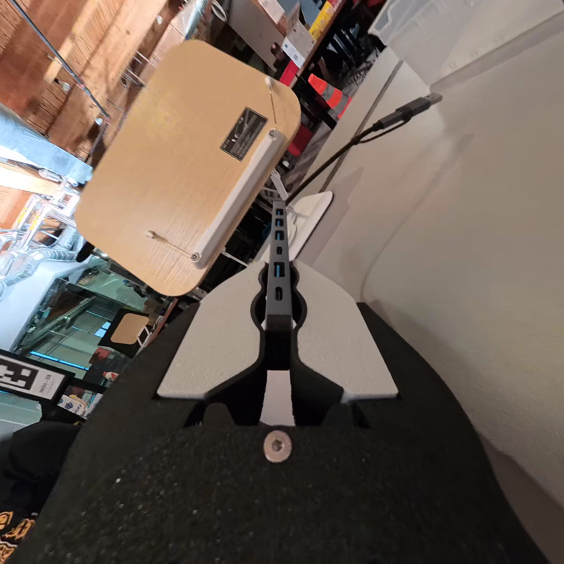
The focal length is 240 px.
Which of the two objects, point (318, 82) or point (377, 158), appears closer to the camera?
point (377, 158)

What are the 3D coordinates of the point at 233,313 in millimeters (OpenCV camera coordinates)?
(-18, 12, 89)

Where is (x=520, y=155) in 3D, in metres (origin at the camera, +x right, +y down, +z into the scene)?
(0.164, -0.087, 0.162)

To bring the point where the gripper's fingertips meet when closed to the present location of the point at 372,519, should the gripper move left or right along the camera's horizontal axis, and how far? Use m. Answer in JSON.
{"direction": "right", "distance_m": 0.017}

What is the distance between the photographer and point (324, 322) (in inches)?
3.34

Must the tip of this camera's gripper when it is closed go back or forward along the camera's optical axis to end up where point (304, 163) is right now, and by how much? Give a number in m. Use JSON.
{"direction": "forward", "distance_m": 3.458}

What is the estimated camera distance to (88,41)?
3.543 m

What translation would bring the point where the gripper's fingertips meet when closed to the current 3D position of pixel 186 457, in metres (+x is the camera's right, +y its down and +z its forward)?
(-0.018, 0.045, -0.096)

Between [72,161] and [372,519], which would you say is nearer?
[372,519]

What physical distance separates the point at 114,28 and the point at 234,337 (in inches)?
240.02

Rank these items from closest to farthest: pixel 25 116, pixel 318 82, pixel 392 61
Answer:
pixel 392 61, pixel 318 82, pixel 25 116

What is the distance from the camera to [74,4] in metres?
2.734

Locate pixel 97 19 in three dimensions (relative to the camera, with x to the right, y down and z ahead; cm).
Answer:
(-270.6, -384.0, 346.2)

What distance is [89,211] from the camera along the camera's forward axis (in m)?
0.361

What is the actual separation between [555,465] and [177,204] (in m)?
0.403

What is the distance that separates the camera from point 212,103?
342mm

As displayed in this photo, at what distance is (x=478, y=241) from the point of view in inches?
6.15

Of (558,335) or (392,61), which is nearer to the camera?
(558,335)

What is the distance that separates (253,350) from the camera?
0.074 m

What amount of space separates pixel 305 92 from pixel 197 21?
3.880 m

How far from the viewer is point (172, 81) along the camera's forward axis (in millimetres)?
351

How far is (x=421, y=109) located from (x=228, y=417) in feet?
0.891

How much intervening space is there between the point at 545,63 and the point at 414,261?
18.2 centimetres

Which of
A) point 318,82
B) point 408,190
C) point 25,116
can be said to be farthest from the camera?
point 25,116

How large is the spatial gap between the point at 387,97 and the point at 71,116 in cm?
550.9

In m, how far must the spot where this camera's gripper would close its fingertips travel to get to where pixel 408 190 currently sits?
0.183

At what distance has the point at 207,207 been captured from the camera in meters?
0.337
